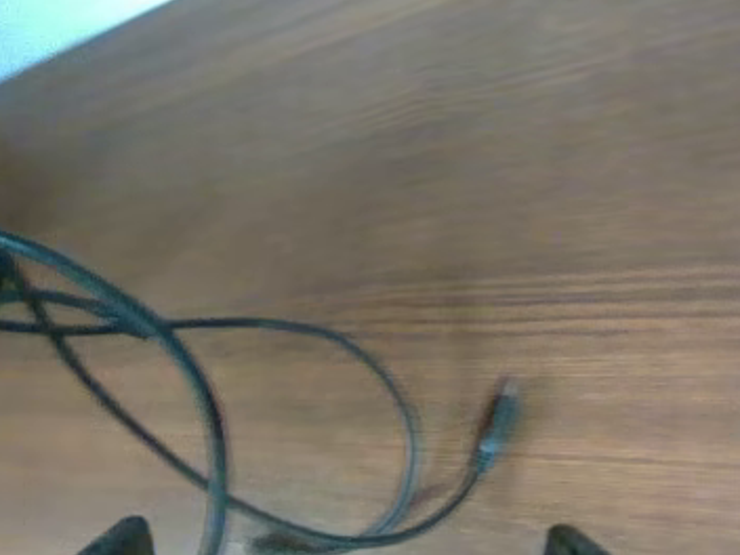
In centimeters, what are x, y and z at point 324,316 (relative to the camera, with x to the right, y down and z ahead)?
(-3.2, 2.8, 48.1)

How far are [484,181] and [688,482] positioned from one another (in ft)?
0.720

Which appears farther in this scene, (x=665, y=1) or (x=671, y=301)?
(x=665, y=1)

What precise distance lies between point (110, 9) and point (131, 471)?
1.815ft

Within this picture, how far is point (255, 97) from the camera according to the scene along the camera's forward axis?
621 mm

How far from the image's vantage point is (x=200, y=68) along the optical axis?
686 mm

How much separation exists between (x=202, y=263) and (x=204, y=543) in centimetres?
23.0

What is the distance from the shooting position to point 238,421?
48.7 cm

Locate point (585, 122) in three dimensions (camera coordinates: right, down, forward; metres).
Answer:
(0.133, -0.095, 0.429)

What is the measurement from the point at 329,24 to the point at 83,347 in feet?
1.199

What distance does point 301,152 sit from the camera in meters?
0.560

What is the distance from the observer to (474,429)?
1.284ft

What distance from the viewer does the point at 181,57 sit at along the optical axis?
0.713 metres

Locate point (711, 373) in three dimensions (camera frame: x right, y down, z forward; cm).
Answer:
(16.9, 4.7, 33.8)

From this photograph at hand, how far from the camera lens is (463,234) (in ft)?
1.466

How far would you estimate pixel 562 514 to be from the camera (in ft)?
1.145

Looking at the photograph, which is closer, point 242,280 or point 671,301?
point 671,301

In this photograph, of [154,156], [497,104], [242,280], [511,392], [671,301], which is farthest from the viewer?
[154,156]

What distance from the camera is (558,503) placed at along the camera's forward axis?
0.352 meters

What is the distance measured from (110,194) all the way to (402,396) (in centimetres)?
41.9

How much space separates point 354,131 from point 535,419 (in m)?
0.271

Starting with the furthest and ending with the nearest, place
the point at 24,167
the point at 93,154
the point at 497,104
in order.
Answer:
the point at 24,167 > the point at 93,154 > the point at 497,104
